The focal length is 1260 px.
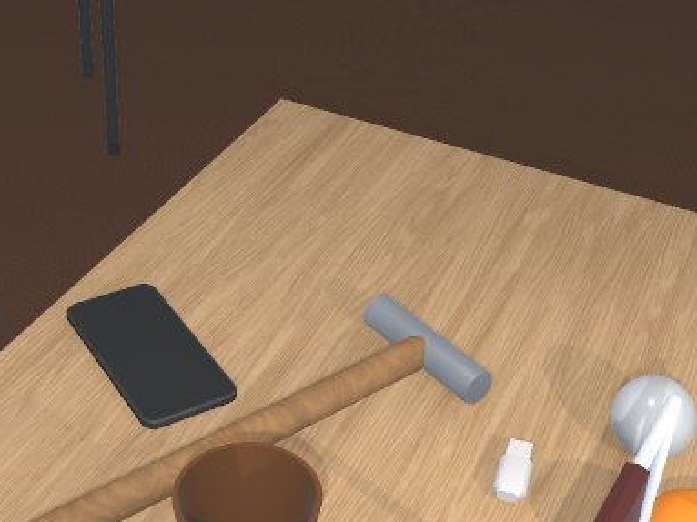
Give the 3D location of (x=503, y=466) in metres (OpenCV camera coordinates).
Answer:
(0.100, 0.133, 0.818)

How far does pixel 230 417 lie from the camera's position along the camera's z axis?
85.9 cm

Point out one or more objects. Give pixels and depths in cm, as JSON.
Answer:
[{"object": "hammer", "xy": [272, 424], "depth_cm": 82.3}, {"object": "plug", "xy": [514, 471], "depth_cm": 81.3}, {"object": "cup", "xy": [246, 515], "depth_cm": 74.3}, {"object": "phone", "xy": [150, 355], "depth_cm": 89.5}]

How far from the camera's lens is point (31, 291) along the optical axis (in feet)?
7.771

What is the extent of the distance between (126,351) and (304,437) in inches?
5.78

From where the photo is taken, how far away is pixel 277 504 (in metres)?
0.734

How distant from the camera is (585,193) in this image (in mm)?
1127

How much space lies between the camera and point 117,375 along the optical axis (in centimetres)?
87.5

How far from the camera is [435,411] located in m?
0.877

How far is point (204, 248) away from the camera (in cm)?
102.1

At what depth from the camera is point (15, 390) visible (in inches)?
34.21

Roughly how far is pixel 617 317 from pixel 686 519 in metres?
0.286

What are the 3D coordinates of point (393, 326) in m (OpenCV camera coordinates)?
(0.033, 0.048, 0.917)
